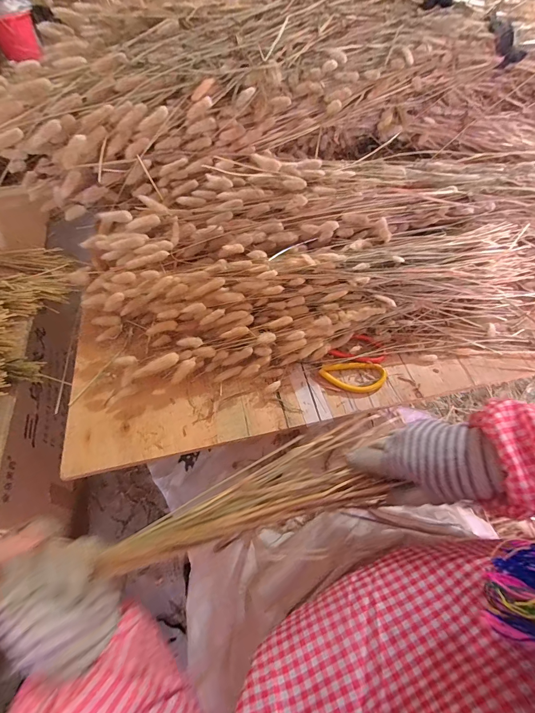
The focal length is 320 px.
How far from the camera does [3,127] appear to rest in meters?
0.544

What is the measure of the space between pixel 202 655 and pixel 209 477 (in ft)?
0.837

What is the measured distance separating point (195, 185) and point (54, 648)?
60.7cm

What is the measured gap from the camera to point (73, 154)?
523mm

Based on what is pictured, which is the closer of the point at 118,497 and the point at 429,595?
the point at 429,595

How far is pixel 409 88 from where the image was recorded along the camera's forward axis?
24.01 inches

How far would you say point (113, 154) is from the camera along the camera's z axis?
0.565 metres

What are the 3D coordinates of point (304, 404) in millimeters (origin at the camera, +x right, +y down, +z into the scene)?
(54, 69, 466)

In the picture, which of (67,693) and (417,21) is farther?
(417,21)

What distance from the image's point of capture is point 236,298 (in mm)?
473

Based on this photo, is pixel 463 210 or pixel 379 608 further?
pixel 463 210

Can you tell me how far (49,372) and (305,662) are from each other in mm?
997

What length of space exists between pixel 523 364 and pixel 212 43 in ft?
2.473

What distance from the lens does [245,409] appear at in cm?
46.5

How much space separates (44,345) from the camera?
95.3 centimetres

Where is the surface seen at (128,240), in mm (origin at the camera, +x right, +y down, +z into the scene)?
(-214, -179, 499)

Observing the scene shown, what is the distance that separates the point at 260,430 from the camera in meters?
0.448

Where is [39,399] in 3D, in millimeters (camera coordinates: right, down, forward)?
(-595, 112, 842)

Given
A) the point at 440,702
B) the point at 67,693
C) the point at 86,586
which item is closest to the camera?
the point at 440,702

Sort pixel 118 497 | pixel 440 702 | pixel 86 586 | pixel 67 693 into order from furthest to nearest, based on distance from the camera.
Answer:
pixel 118 497, pixel 86 586, pixel 67 693, pixel 440 702

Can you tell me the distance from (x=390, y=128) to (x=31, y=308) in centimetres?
77.1

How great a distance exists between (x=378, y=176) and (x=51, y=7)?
72.9 cm

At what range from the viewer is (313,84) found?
1.800 feet
